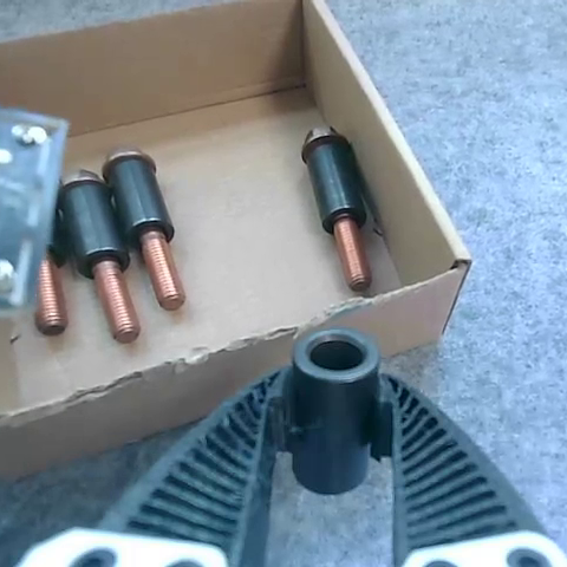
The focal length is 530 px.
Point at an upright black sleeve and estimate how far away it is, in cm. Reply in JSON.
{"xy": [331, 408], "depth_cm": 11.3}
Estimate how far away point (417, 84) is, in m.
0.270
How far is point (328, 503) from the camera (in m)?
0.168
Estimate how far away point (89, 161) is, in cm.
23.7
